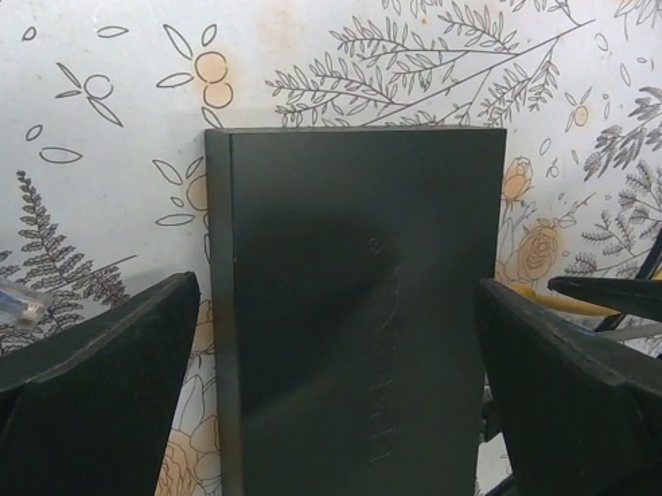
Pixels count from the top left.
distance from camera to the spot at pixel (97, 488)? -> 9.3 centimeters.
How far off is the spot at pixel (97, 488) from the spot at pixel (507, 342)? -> 8.7 centimeters.
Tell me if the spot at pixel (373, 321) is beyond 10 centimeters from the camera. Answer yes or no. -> Yes.
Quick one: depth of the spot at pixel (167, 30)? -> 14.4 centimeters.
